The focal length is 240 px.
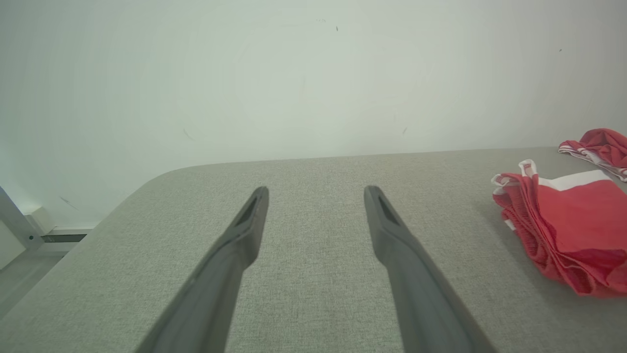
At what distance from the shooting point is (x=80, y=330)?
20.6 centimetres

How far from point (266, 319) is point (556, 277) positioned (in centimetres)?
26.4

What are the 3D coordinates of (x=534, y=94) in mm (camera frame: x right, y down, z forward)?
(591, -205, 618)

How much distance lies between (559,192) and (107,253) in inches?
21.69

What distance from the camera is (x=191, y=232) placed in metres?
0.314

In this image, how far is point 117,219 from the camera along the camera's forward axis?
368mm

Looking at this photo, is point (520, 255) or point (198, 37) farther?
point (198, 37)

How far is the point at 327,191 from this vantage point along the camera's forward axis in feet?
1.204

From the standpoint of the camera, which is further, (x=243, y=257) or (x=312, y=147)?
(x=312, y=147)

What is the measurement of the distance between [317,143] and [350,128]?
97mm

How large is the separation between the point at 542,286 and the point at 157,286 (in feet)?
1.258

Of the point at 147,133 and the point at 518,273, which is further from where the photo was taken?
the point at 147,133

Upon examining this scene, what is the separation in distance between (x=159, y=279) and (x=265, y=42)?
507mm

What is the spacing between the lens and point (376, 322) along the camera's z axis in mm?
206

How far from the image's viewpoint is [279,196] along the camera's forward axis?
14.48 inches

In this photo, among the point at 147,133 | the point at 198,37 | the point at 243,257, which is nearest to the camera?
the point at 243,257

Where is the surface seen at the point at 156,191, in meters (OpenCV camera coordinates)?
(-0.291, 0.038, 0.437)

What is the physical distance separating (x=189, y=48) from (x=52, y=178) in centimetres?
62.1

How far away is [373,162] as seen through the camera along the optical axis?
1.497ft

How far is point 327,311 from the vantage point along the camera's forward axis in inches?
8.48

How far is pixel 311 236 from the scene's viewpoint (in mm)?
288

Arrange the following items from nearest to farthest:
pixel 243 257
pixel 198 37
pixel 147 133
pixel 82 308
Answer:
pixel 243 257 < pixel 82 308 < pixel 198 37 < pixel 147 133

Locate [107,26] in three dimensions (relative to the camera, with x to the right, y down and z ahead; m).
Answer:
(-0.473, -0.331, 0.521)
